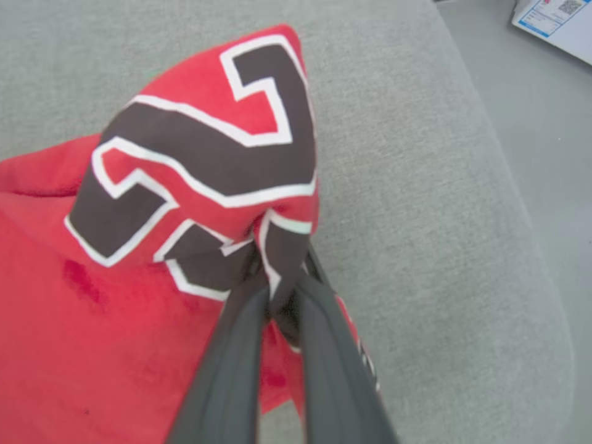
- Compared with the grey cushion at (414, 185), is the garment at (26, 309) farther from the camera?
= no
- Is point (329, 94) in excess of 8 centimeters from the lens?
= yes
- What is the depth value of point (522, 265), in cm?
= 17.6
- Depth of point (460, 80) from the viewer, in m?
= 0.195
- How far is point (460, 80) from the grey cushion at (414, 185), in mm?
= 81
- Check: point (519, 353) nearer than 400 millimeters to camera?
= yes
